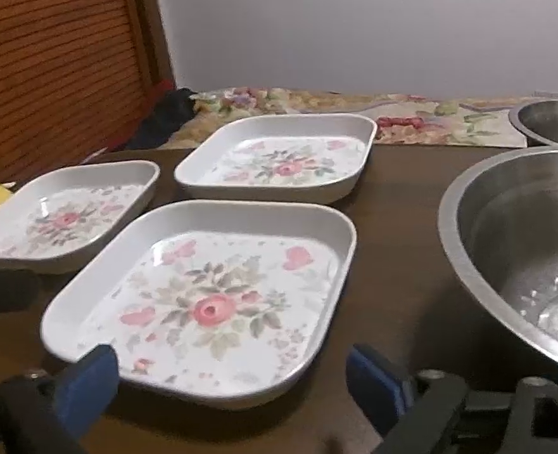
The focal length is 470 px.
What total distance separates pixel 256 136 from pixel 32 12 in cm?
79.1

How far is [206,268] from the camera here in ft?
0.89

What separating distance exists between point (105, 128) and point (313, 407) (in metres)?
1.16

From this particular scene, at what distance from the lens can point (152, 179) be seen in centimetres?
36.9

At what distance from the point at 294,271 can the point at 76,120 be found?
1004 mm

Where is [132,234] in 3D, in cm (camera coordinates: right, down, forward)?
(-9.1, 0.5, 28.4)

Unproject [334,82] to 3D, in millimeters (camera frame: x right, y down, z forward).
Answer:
(271, -684, 2154)

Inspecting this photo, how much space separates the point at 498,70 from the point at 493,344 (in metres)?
2.05

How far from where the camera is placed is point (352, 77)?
2116 mm

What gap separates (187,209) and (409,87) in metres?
1.97

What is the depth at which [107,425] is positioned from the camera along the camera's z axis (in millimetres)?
177

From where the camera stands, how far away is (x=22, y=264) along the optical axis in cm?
29.6

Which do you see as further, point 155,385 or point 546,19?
point 546,19

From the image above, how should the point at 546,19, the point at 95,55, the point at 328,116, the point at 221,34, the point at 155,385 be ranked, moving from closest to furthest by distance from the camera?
the point at 155,385 < the point at 328,116 < the point at 95,55 < the point at 546,19 < the point at 221,34

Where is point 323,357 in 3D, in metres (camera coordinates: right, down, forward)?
(0.020, 0.058, 0.203)

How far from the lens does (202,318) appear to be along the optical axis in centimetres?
23.1

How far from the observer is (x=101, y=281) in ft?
0.83

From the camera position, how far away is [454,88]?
6.516 ft

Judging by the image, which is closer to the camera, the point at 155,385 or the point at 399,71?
the point at 155,385

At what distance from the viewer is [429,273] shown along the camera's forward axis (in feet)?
0.81

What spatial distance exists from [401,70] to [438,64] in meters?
0.18

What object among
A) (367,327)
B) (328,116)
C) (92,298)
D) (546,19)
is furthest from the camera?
(546,19)

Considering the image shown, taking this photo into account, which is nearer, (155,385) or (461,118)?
(155,385)
